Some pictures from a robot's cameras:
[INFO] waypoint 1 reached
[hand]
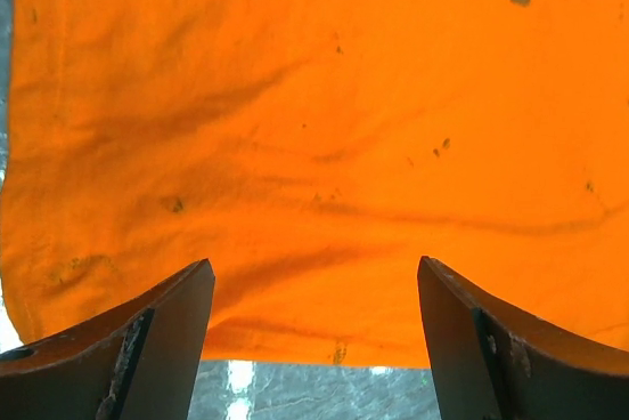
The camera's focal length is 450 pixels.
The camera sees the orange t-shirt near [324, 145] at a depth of 24.7 centimetres.
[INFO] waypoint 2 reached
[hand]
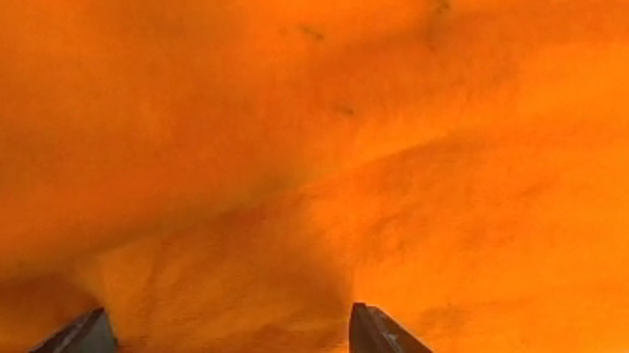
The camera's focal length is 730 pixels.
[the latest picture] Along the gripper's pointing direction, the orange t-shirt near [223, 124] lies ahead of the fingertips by 2.4 centimetres.
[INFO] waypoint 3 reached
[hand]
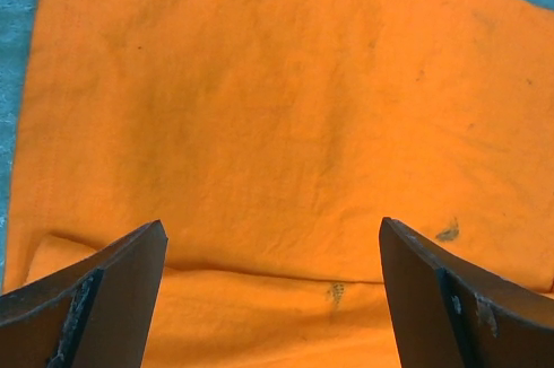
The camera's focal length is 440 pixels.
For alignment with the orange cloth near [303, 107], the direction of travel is right.
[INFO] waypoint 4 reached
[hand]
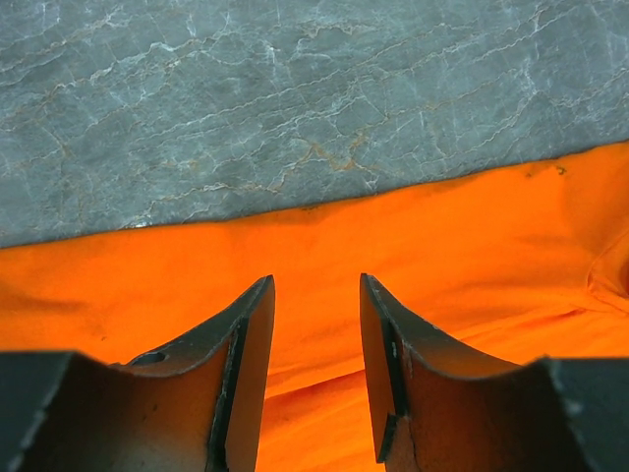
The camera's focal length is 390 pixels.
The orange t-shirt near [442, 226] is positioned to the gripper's right.
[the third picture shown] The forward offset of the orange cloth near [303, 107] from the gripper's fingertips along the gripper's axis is 12.9 centimetres.
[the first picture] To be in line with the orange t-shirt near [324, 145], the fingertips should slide 0.5 centimetres to the right.
